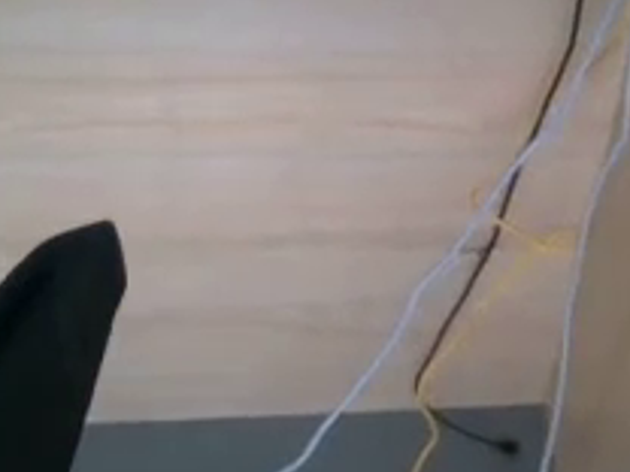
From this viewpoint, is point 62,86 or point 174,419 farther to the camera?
point 174,419

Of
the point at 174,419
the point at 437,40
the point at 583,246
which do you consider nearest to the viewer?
the point at 437,40

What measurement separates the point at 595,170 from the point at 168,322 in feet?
1.70

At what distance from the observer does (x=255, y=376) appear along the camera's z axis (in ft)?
4.13

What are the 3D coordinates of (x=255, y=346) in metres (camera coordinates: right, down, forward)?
(-0.068, 0.136, 1.215)

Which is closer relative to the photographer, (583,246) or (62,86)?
(62,86)

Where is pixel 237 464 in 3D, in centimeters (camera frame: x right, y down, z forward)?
(-9.5, 29.0, 126.9)

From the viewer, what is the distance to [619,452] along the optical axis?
3.098ft

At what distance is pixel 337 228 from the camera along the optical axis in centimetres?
107.4

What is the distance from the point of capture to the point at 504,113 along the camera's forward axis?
0.96 metres

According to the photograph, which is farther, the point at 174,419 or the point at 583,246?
the point at 174,419

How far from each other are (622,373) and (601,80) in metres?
0.28

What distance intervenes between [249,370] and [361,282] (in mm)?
207

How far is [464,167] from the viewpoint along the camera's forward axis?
1.01 m

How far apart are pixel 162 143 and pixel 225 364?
0.35m

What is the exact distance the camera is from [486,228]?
1.06 m

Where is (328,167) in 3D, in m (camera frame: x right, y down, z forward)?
(0.015, -0.065, 1.015)

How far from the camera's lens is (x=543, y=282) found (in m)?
1.12

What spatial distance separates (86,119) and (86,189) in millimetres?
90

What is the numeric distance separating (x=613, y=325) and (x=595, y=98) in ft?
0.73

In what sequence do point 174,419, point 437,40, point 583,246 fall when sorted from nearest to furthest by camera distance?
point 437,40, point 583,246, point 174,419

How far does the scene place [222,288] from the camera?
3.753ft

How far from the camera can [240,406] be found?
1.30 metres
